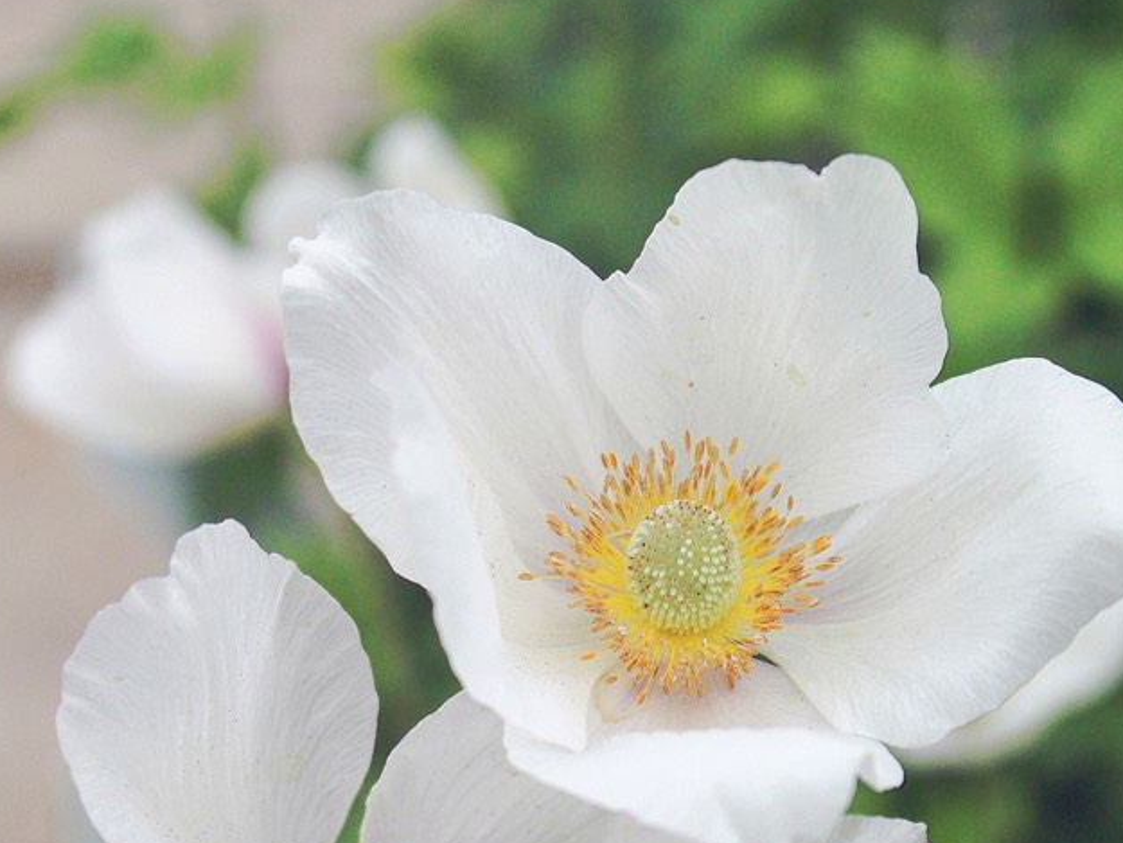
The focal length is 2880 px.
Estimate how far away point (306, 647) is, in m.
0.190
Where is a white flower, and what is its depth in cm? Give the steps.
Pixel: (708, 488)
Opposite edges: (291, 351), (1096, 610)
Span in pixels = sqrt((1096 - 291)^2 + (610 - 351)^2) = 846 px
True span: about 6.0 cm
Distance = focal length * true span / span in pixels = 2880 * 6.0 / 846 = 20.4 cm
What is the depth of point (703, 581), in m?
0.217
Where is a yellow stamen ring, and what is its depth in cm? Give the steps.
Pixel: (687, 563)
Opposite edges: (550, 527), (820, 585)
Span in pixels = sqrt((820 - 550)^2 + (585 - 527)^2) = 276 px
True span: about 2.1 cm
Distance = focal length * true span / span in pixels = 2880 * 2.1 / 276 = 21.9 cm
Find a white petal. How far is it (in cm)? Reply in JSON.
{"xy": [223, 736], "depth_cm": 19.2}
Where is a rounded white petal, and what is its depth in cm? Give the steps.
Pixel: (457, 425)
Opposite edges: (387, 193), (548, 732)
Span in pixels = sqrt((548 - 387)^2 + (732 - 193)^2) = 563 px
True span: about 3.9 cm
Distance = focal length * true span / span in pixels = 2880 * 3.9 / 563 = 20.0 cm
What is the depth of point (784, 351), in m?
0.208
